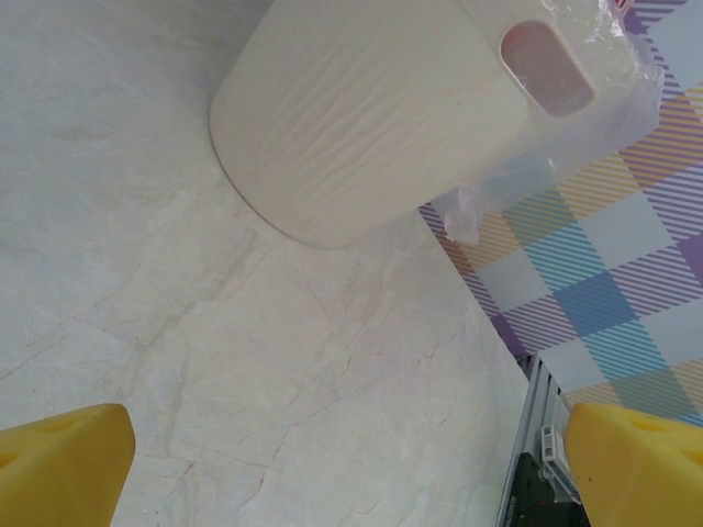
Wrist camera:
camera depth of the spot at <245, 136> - 371mm
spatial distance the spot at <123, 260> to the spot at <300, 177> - 151mm
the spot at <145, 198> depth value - 331mm
